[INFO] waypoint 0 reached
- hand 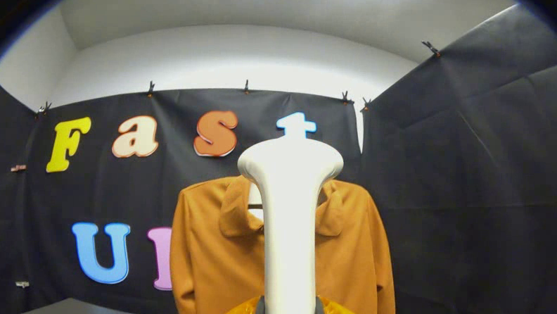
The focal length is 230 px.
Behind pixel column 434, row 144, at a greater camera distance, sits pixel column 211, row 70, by 45.5 cm.
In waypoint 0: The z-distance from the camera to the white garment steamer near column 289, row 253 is 11.7 cm.
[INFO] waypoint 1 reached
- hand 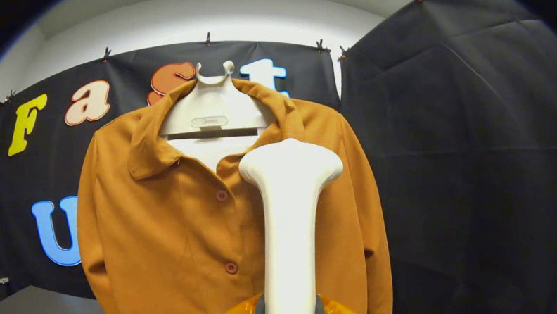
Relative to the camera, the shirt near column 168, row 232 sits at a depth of 24.6 cm.
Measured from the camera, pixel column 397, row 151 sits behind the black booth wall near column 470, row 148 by 28.7 cm.
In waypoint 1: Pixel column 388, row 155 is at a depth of 78.0 cm.
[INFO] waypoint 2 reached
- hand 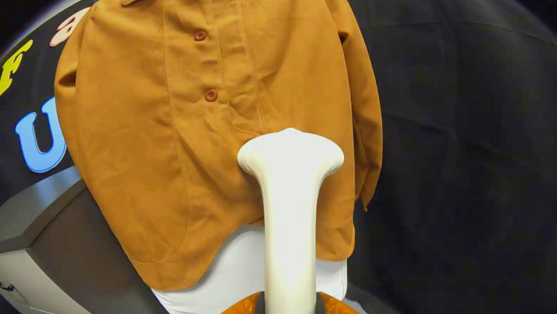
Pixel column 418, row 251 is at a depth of 58.7 cm.
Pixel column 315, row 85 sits 28.6 cm from the camera.
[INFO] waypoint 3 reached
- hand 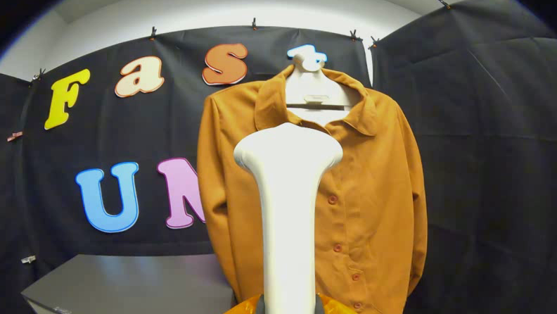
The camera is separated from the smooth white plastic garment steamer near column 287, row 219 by 12.8 cm.
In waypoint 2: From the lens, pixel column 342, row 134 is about 30.1 cm away.
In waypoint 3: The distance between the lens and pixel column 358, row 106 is 41.0 cm.
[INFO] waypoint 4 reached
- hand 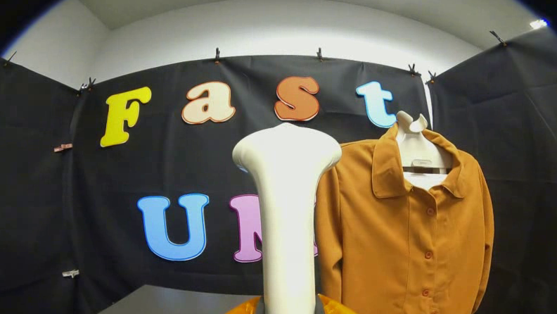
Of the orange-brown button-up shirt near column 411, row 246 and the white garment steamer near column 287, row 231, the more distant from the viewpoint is the orange-brown button-up shirt.
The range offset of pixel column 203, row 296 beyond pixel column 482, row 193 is 10.3 cm.
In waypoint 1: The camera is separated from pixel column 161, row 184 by 26.2 cm.
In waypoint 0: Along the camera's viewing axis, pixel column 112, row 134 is 90.4 cm out.
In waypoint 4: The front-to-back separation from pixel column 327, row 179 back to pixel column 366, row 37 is 78.9 cm.
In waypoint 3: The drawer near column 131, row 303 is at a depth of 26.6 cm.
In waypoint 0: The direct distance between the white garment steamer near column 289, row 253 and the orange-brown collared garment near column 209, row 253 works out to 31.3 cm.
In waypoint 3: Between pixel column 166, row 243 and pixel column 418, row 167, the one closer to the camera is pixel column 418, row 167.
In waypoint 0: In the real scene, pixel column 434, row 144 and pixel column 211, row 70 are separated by 118.0 cm, point to point.
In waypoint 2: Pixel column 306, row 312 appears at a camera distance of 9.2 cm.
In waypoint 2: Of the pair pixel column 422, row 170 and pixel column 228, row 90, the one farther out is pixel column 422, row 170.
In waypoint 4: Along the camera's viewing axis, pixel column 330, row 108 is 103.3 cm out.
